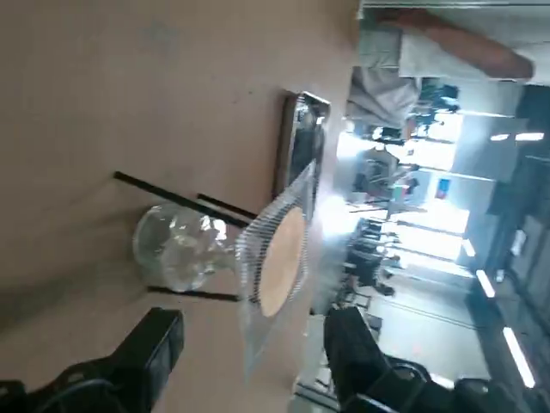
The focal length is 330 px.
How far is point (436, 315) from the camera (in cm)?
575.3
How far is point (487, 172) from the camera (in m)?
5.50
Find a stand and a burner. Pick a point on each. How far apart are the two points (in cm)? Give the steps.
Stand: at (183, 201), depth: about 23.4 cm
Burner: at (175, 249), depth: about 27.2 cm
Difference across the image: about 4.1 cm
Depth difference = 27.2 - 23.4 = 3.8 cm
Distance = sqrt(difference across the image^2 + depth difference^2) = sqrt(4.1^2 + 3.8^2) = 5.6 cm
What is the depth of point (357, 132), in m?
5.36
